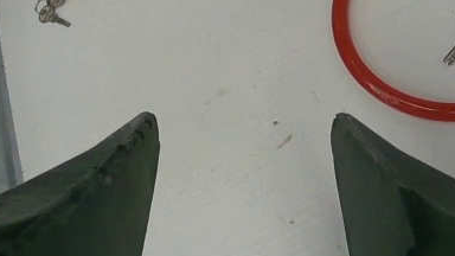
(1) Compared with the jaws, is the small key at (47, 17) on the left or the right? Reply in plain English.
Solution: Confirmed: left.
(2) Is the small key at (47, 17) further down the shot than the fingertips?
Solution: No.
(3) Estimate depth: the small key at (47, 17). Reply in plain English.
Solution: 46.7 cm.
